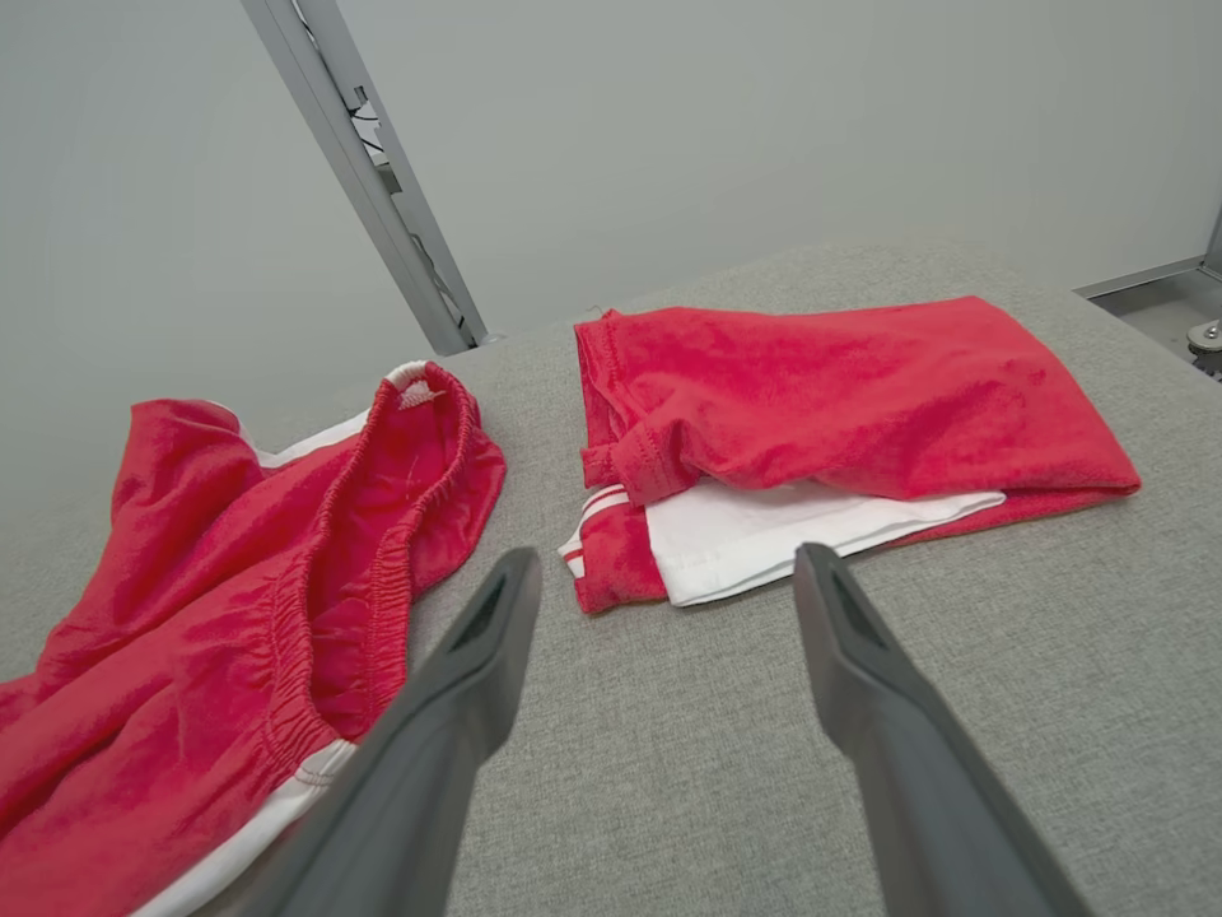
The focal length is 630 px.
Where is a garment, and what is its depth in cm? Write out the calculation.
Location: (899, 403)
Edge pixels: (584, 465), (1092, 406)
Span in the image = √((1092 - 584)² + (465 - 406)²) = 511 px
Real span ≈ 20.2 cm
Depth = focal length × real span / span in the image = 630 × 20.2 / 511 = 24.9 cm
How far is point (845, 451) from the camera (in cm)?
23.0
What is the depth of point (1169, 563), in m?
0.21
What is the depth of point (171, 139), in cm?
54.8
